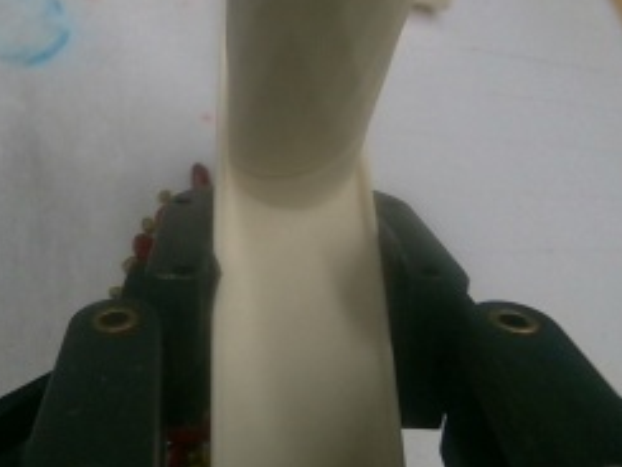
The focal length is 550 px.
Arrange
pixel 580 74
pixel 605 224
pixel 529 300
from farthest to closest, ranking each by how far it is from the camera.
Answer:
pixel 580 74 > pixel 605 224 > pixel 529 300

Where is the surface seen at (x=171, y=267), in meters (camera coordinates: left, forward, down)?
(0.021, 0.081, 0.005)

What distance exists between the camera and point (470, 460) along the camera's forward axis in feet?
0.233

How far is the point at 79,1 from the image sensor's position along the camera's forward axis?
8.28 inches

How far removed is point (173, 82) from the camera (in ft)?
0.706

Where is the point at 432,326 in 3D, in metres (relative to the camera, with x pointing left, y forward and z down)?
(-0.017, 0.081, 0.013)

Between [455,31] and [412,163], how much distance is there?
0.105m

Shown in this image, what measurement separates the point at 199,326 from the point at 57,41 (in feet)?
0.552

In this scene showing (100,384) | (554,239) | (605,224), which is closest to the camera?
(100,384)

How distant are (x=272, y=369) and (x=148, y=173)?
13.2cm

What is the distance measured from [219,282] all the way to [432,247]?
1.34 inches

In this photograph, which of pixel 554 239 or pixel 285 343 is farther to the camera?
pixel 554 239

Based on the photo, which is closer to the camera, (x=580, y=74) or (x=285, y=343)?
(x=285, y=343)

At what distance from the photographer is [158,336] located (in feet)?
0.222

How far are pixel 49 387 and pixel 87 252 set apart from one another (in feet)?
0.403

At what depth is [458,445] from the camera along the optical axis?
7.6cm

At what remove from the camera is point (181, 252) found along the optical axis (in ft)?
0.277

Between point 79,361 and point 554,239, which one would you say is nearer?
point 79,361

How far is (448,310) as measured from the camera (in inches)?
3.18

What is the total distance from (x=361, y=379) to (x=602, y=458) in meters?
0.032

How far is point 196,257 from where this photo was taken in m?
0.084

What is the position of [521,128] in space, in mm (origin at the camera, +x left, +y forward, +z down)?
(-109, 304, -55)

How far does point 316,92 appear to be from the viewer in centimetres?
8.2
